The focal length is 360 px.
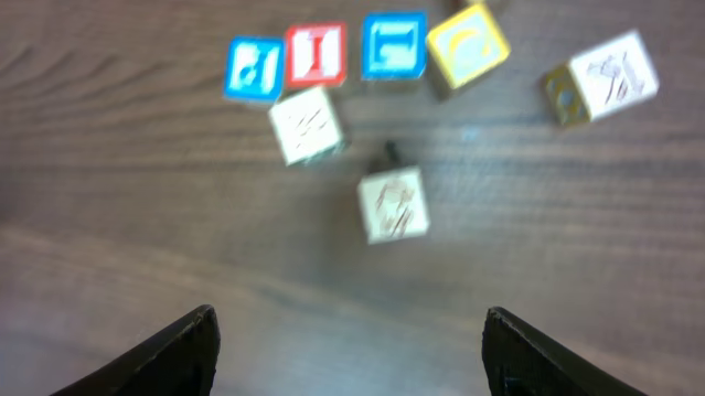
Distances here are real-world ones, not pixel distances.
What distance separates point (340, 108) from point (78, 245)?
195mm

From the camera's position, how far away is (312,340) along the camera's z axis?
0.706 feet

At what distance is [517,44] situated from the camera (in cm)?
19.3

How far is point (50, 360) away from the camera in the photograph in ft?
0.788

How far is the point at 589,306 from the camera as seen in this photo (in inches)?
7.63

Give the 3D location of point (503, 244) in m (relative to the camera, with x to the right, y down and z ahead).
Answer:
(0.083, 0.026, 0.198)

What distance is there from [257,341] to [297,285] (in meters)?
0.045

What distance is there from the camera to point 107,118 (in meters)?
0.226

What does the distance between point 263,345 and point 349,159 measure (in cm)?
12.6

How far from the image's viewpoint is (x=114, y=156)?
0.227 m

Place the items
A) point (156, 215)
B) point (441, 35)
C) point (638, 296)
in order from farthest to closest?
point (156, 215) > point (638, 296) > point (441, 35)

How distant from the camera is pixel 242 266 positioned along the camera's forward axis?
0.718 feet

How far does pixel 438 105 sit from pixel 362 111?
0.140ft

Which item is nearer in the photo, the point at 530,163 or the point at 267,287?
the point at 530,163

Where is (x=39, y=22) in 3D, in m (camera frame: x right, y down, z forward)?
(-0.205, -0.115, 0.230)

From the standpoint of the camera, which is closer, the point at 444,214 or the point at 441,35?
the point at 441,35

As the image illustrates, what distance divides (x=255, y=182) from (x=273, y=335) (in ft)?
0.309

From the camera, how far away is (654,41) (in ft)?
0.605

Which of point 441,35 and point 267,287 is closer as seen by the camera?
point 441,35

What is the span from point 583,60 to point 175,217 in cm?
23.7

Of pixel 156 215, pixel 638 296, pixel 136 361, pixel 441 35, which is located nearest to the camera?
pixel 136 361

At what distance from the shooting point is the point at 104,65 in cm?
22.5

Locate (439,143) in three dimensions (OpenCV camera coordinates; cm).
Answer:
(4.9, -3.0, 20.0)
